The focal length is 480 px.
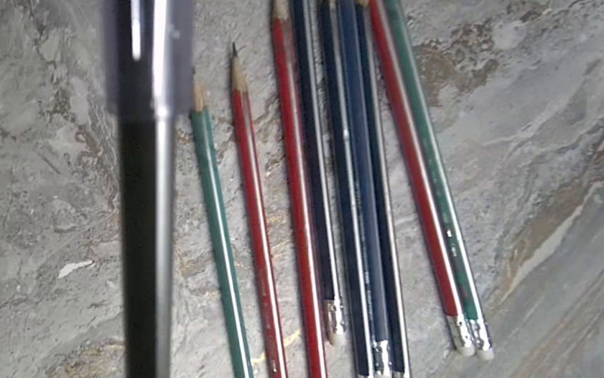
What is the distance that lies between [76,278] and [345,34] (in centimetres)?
14.9

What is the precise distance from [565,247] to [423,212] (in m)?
0.078

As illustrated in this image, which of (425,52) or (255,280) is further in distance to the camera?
(425,52)

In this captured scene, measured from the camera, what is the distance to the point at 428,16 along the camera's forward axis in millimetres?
250

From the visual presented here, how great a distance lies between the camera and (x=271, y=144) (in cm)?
21.8

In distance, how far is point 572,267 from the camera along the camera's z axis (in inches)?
10.85

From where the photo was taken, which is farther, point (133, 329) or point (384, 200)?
point (384, 200)

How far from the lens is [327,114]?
0.749 feet

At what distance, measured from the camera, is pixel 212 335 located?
0.662 feet

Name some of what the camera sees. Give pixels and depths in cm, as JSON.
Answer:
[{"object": "black pencil", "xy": [142, 293], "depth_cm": 6.6}]

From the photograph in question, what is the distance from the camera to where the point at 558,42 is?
0.276 metres

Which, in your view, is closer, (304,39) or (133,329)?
(133,329)

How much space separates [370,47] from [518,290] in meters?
0.128

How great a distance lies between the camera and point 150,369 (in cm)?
7.2

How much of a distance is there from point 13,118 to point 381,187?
15.8 cm

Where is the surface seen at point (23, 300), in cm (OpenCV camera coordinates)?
(-11.1, 4.1, 17.0)

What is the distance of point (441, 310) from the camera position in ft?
0.810

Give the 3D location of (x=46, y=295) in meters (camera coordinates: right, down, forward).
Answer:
(-0.102, 0.040, 0.174)
